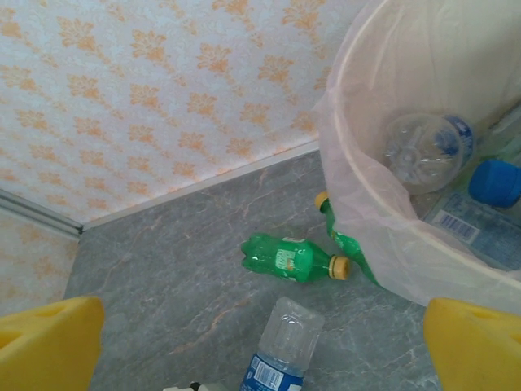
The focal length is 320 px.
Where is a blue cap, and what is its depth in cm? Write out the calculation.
Position in the image: (494, 186)
Endpoints: (490, 205), (503, 161)
Size in the image = sqrt((503 - 490)**2 + (205 - 161)**2) = 46 px
Actual size ~ 3.0 cm
Depth = focal length * actual size / size in the image = 320 * 3.0 / 46 = 20.9 cm
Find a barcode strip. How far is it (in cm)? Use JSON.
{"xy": [266, 375], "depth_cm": 35.2}
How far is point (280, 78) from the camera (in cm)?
50.5
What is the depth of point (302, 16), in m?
0.424
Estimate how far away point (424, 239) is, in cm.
14.0
